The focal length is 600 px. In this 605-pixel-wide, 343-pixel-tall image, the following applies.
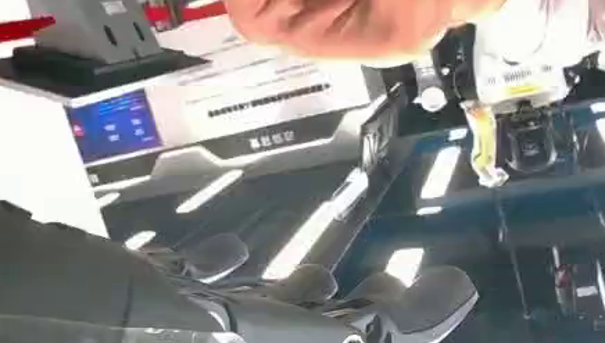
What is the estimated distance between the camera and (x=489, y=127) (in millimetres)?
1914

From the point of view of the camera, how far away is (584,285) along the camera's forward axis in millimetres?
1818

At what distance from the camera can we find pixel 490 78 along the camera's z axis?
1837 mm

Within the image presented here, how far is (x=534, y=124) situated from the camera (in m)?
1.924

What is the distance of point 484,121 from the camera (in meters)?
1.911

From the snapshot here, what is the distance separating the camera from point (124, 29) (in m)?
1.353

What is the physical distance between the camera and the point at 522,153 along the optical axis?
197.6cm
